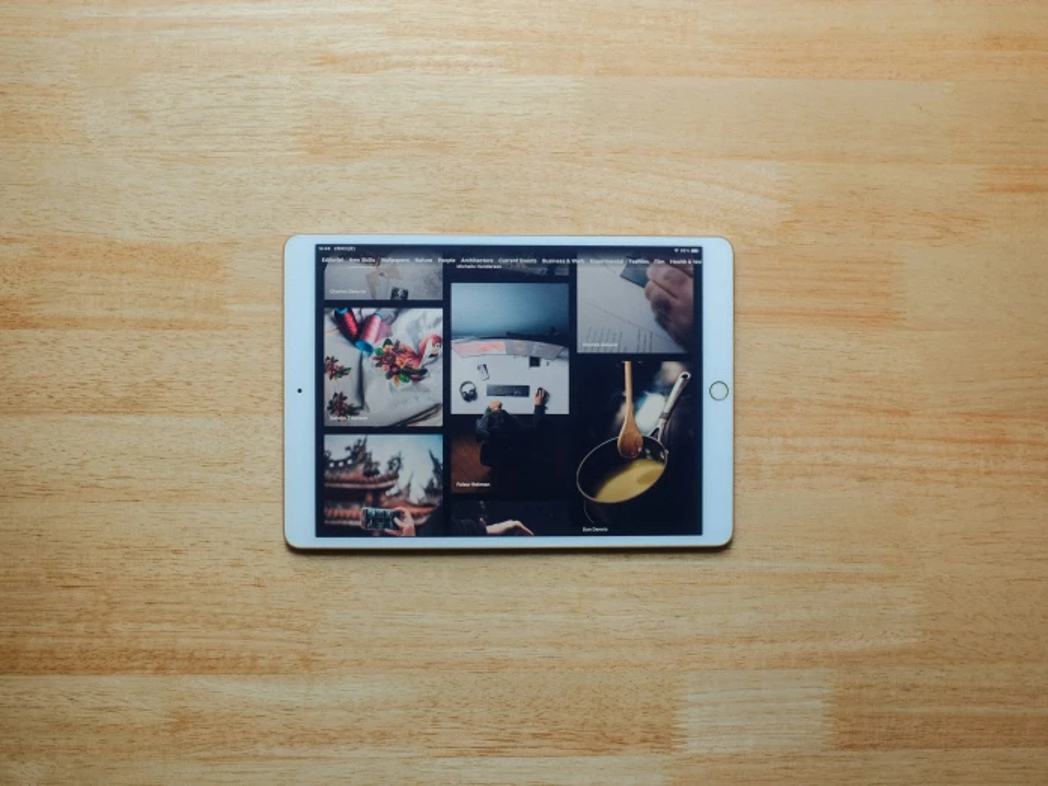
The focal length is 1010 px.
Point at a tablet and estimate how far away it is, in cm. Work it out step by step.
Position in the image: (508, 392)
Opposite edges: (285, 392), (734, 392)
Apparent size = 734 − 285 = 449 px
True size ≈ 25.0 cm
Distance = focal length × true size / apparent size = 1010 × 25.0 / 449 = 56.2 cm
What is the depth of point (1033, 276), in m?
0.578
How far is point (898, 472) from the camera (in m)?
0.573
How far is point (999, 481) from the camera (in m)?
0.575
